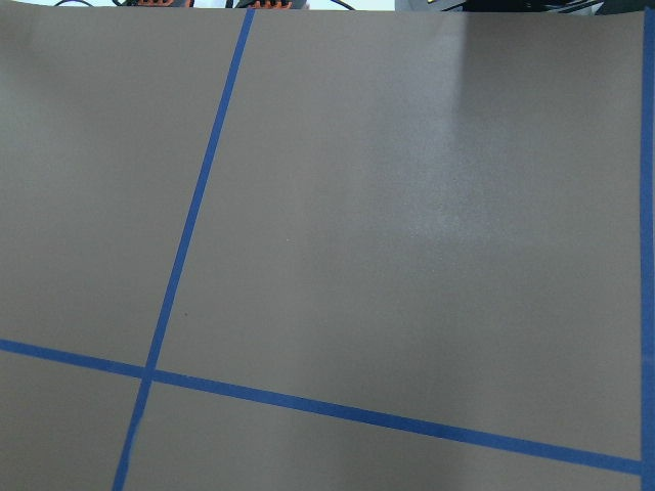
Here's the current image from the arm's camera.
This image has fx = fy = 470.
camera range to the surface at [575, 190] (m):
0.408
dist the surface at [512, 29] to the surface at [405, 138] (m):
0.157
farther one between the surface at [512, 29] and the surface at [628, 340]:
surface at [512, 29]
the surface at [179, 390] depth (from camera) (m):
0.411
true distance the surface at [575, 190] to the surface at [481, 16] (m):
0.204
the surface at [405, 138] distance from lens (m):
0.449
